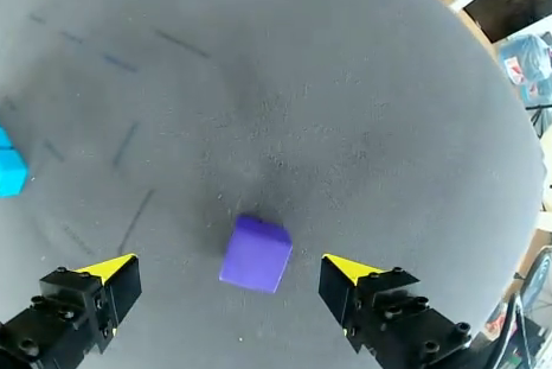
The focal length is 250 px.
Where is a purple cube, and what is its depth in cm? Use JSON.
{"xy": [257, 253], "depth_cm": 11.5}
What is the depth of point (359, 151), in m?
0.140
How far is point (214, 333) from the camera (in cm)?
15.3
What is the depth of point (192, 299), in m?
0.153
